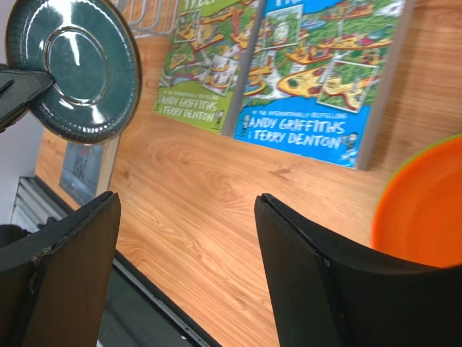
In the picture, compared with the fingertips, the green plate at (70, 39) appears higher.
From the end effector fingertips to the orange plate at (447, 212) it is 200 mm.
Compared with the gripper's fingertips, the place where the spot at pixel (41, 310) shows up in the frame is lower.
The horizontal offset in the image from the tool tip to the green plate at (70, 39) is 100 mm to the left.
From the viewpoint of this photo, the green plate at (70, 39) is 286 mm away.
